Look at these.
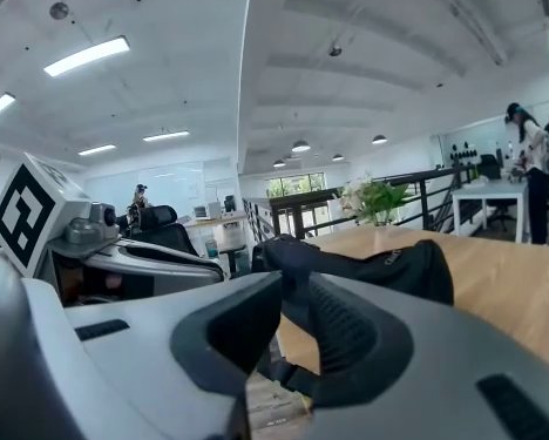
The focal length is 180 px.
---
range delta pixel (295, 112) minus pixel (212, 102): 0.59 meters.
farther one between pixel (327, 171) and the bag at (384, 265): Pixel (327, 171).
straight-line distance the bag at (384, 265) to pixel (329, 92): 5.17 meters.
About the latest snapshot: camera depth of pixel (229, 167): 5.26 meters.
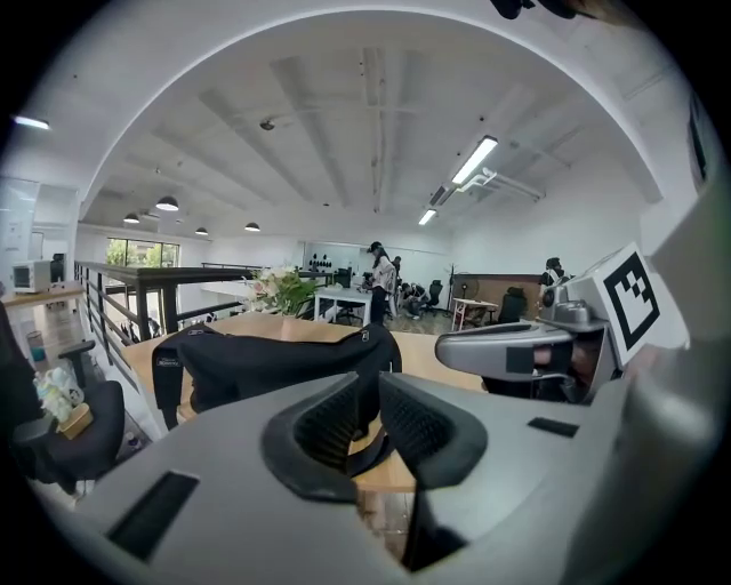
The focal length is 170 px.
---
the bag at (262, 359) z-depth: 0.25 meters.
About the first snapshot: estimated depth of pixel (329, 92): 3.83 meters.
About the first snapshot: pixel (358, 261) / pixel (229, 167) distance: 5.49 meters.
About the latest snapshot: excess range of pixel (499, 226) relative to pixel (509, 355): 3.15 meters.
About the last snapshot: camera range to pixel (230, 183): 3.73 meters.
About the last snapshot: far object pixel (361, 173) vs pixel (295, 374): Pixel (361, 173).
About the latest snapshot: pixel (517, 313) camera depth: 2.50 meters.
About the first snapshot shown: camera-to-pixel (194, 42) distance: 1.89 meters.
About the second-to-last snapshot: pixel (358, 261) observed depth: 0.28 meters.
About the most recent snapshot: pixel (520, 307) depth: 2.49 meters.
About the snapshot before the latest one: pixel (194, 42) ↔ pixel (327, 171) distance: 5.67 meters.
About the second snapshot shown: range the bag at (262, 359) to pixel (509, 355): 0.32 meters.
